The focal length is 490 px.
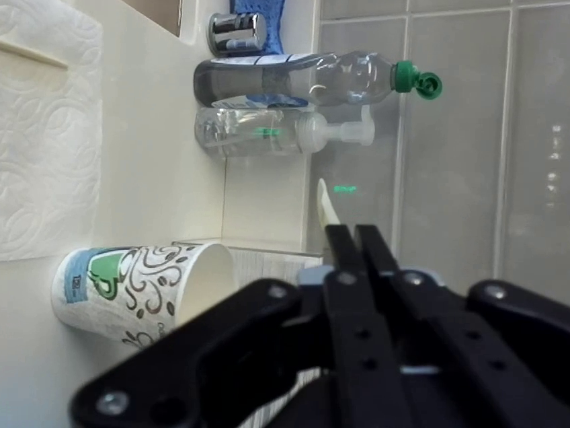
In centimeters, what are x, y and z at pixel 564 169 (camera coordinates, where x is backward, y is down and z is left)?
(-49.4, -4.3, -27.0)

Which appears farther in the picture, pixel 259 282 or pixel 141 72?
pixel 141 72

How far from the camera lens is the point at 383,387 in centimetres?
8.2

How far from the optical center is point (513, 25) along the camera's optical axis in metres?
0.508

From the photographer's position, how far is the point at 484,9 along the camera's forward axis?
0.516 metres

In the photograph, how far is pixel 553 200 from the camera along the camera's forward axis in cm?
49.7

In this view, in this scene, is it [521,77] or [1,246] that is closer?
[1,246]

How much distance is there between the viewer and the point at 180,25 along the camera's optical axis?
1.632 ft

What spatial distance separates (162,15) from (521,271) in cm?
43.6

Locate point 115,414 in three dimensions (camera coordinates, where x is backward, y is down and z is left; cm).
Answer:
(-8.1, 3.4, 2.8)

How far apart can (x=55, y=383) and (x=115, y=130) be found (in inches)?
7.86

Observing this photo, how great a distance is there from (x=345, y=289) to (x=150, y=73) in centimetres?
37.4

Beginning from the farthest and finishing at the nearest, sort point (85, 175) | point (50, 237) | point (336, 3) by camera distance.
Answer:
point (336, 3) > point (85, 175) > point (50, 237)

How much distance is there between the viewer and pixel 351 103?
48.1cm

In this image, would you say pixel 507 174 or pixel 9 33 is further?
pixel 507 174

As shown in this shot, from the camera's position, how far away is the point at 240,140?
534mm

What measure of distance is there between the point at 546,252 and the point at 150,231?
386mm

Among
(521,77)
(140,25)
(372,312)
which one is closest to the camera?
(372,312)

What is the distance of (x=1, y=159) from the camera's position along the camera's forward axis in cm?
29.6

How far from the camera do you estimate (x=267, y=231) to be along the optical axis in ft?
1.916

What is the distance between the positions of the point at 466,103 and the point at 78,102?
0.380 metres

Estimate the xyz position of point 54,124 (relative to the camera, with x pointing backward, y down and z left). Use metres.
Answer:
(-0.334, -0.062, 0.160)

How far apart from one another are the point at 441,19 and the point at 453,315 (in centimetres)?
49.8
